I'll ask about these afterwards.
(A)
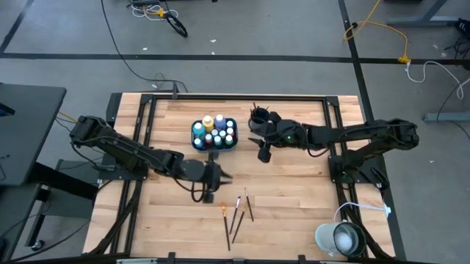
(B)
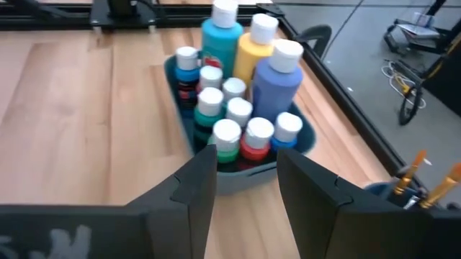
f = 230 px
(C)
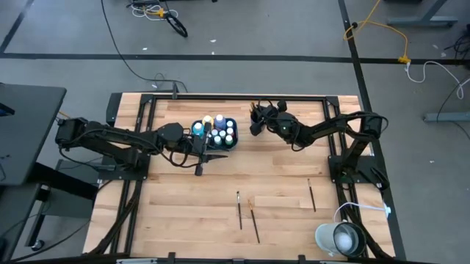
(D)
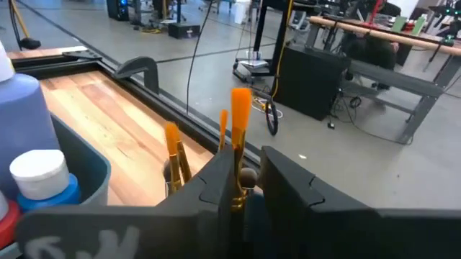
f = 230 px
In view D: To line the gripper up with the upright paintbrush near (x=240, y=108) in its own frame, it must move 2.9 centimetres up.
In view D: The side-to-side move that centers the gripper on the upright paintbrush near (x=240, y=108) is 0.6 centimetres left.
